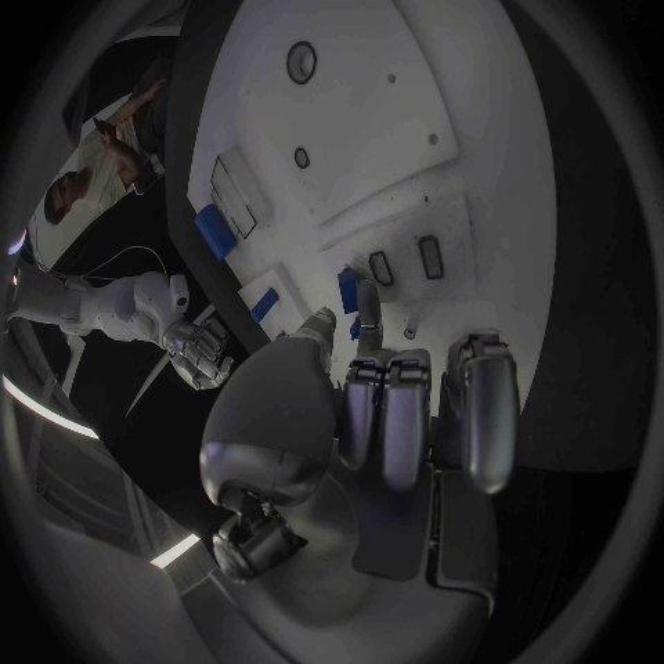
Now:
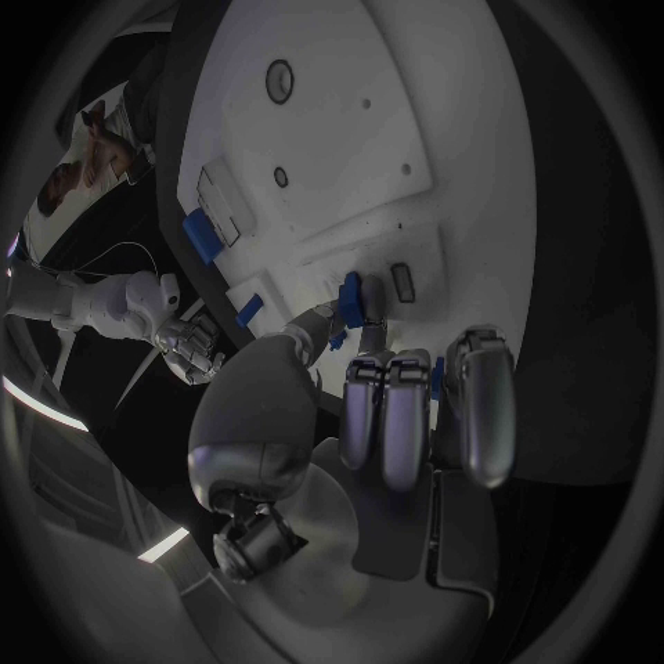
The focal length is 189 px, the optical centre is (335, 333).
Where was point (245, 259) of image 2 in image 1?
[259, 253]
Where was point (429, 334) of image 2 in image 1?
[456, 313]
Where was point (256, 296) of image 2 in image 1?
[271, 290]
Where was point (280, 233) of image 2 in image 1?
[298, 219]
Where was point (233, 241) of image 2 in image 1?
[248, 232]
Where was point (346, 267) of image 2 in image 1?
[370, 247]
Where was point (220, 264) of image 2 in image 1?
[232, 263]
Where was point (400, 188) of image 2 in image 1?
[427, 159]
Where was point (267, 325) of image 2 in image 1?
[282, 321]
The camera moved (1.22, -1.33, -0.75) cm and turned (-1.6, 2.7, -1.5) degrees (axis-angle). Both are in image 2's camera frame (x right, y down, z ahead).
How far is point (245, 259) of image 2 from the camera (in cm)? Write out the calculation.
In image 1: (259, 253)
Lens distortion: too large to triangulate
Estimated depth ≈ 21.8 cm
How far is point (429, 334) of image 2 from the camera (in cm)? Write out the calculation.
In image 1: (456, 313)
Lens distortion: too large to triangulate
Estimated depth ≈ 13.4 cm
